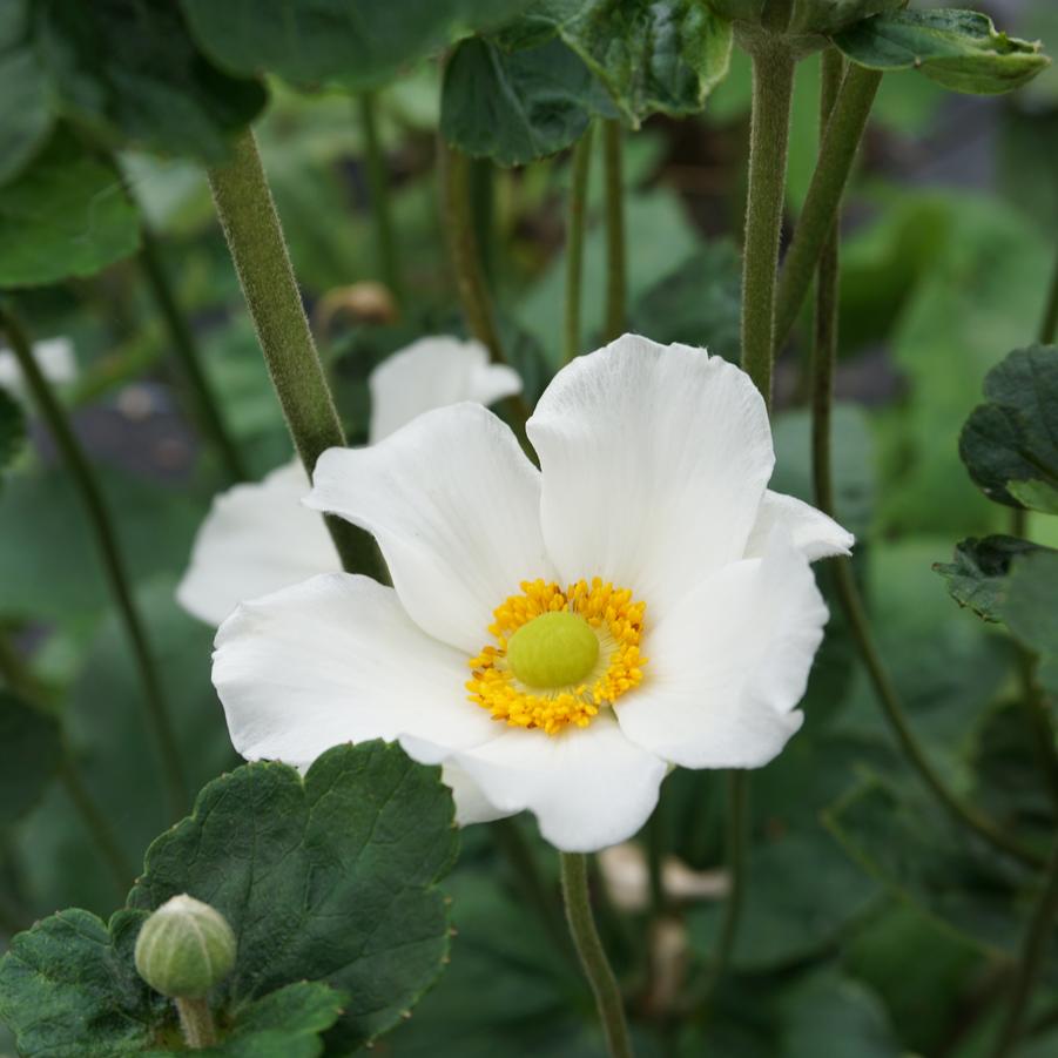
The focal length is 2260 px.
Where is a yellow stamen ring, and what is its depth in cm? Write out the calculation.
Position in the image: (560, 654)
Edge pixels: (473, 701), (645, 605)
Size in the image = √((645 - 473)² + (701 - 605)²) = 197 px
Physical size ≈ 2.1 cm
Distance from the camera = focal length × physical size / size in the image = 2260 × 2.1 / 197 = 24.1 cm
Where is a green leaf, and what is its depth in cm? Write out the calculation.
Position in the image: (322, 878)
Edge pixels: (174, 827), (446, 923)
Size in the image = √((446 - 174)² + (923 - 827)²) = 288 px
Physical size ≈ 2.9 cm
Distance from the camera = focal length × physical size / size in the image = 2260 × 2.9 / 288 = 22.8 cm
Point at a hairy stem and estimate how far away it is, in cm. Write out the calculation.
Position in the image: (280, 319)
Edge pixels: (234, 143), (357, 570)
Size in the image = √((357 - 234)² + (570 - 143)²) = 444 px
Physical size ≈ 4.5 cm
Distance from the camera = focal length × physical size / size in the image = 2260 × 4.5 / 444 = 22.9 cm
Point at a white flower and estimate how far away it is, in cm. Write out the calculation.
Position in the image: (552, 599)
Edge pixels: (223, 702), (829, 519)
Size in the image = √((829 - 223)² + (702 - 519)²) = 633 px
Physical size ≈ 6.6 cm
Distance from the camera = focal length × physical size / size in the image = 2260 × 6.6 / 633 = 23.6 cm
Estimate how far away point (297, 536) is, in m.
0.302
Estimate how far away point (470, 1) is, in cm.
19.6
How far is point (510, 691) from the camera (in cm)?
24.5
